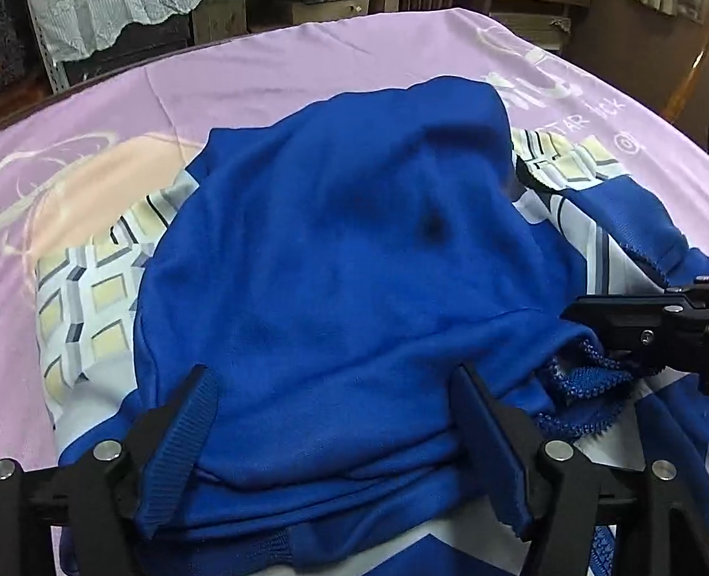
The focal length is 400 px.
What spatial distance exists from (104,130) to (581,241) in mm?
377

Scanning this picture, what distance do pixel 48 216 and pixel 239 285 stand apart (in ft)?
0.621

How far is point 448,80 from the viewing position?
0.589 feet

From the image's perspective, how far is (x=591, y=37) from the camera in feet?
3.639

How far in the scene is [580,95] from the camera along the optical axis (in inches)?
13.53

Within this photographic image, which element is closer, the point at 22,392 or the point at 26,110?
the point at 22,392

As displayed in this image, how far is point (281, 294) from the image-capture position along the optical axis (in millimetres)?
126

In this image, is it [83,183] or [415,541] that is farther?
[83,183]

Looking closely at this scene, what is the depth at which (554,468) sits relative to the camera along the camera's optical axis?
6.8 centimetres

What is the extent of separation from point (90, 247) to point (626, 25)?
5.462 ft

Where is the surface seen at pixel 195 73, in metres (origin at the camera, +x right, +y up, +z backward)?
(-0.176, 0.238, -0.370)

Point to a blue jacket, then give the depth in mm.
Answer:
[347,243], 138 mm

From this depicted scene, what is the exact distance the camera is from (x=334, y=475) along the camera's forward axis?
0.324 feet

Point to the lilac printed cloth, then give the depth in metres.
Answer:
(269, 69), 0.365 metres

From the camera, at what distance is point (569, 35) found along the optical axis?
116.2 centimetres

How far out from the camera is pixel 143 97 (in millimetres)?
334

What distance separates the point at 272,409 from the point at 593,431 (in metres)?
0.114

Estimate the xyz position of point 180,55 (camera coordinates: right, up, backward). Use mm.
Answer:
(-225, 302, -417)

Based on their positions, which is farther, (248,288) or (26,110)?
(26,110)
